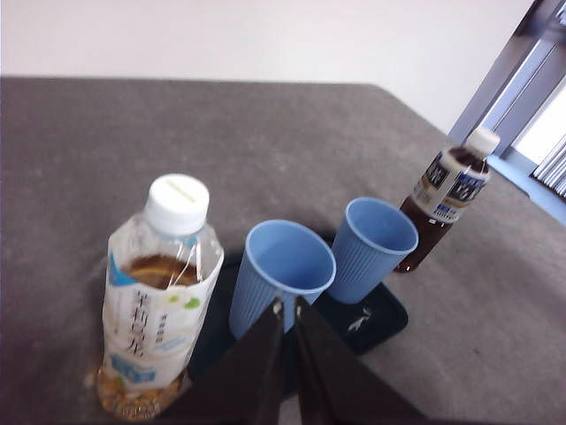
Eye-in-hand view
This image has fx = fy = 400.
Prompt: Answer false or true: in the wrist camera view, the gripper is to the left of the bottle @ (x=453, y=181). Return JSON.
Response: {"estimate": "true"}

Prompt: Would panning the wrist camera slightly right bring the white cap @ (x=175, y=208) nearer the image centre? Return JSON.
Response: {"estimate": "no"}

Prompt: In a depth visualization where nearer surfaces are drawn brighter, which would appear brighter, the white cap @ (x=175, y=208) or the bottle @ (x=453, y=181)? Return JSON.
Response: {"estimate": "the white cap"}

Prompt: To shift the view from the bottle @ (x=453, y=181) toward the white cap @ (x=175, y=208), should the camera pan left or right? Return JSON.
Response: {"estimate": "left"}

